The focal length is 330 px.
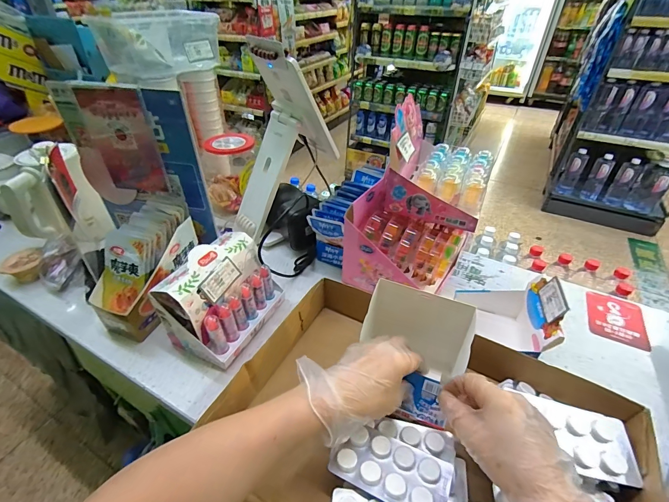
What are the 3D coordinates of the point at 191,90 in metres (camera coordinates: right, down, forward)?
(-0.301, -0.337, 0.705)

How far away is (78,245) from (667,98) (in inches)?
100.09

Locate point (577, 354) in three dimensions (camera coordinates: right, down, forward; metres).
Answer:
(0.360, 0.152, 0.495)

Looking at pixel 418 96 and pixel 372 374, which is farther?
pixel 418 96

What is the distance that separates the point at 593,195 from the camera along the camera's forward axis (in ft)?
6.764

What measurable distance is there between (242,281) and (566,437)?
437mm

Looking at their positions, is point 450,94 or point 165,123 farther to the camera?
point 450,94

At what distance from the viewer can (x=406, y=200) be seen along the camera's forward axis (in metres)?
0.512

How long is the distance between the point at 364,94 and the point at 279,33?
0.802 meters

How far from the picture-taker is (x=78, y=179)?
2.056 ft

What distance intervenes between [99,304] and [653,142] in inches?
101.88

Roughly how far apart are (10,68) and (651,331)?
1.450 metres

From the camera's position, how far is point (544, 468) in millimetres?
259

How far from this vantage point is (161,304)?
0.440 metres

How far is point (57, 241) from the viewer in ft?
1.961

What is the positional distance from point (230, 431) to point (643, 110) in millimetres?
2452

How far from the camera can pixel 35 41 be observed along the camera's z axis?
80.9 cm

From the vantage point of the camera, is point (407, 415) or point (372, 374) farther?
point (407, 415)

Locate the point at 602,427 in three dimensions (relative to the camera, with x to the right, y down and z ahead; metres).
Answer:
(0.283, 0.187, 0.354)

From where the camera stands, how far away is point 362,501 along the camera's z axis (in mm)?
315

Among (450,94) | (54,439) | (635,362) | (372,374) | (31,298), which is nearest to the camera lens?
(372,374)

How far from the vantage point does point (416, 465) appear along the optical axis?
0.336 meters

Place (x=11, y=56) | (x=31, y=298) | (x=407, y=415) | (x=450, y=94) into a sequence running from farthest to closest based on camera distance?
(x=450, y=94), (x=11, y=56), (x=31, y=298), (x=407, y=415)
